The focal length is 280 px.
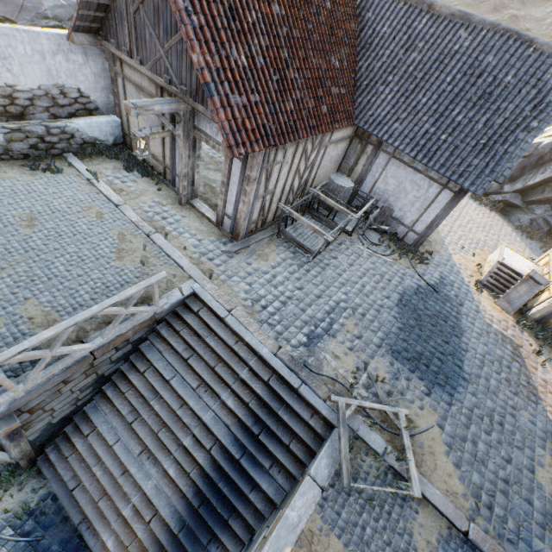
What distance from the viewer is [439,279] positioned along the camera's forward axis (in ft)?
31.8

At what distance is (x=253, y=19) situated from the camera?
19.0ft

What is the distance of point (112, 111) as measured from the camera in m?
9.09

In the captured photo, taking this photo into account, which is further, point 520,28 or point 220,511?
point 520,28

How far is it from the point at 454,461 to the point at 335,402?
2746 mm

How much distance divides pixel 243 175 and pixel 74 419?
6977 millimetres

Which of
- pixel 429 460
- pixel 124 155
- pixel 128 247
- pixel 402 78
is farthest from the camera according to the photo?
pixel 124 155

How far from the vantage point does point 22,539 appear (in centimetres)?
565

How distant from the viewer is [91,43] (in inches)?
285

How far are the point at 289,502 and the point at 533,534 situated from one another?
15.8ft

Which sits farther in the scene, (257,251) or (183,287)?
(257,251)

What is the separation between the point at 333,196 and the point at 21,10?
1148 centimetres

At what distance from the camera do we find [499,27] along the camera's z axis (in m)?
7.55

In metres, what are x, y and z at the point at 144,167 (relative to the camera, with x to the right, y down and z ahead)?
(-4.34, -3.57, 9.10)

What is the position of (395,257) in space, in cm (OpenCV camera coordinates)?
(426, -66, 985)

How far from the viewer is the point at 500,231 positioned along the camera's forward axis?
1362 centimetres

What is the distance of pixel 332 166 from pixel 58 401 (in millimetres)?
10189

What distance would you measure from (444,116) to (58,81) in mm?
11022

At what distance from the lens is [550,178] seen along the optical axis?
13859 mm

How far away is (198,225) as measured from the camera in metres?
8.23

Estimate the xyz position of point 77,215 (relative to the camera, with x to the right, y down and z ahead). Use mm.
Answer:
(-5236, -1602, 7270)

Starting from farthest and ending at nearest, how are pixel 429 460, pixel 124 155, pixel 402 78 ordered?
pixel 124 155 > pixel 402 78 > pixel 429 460

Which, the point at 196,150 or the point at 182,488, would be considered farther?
the point at 196,150
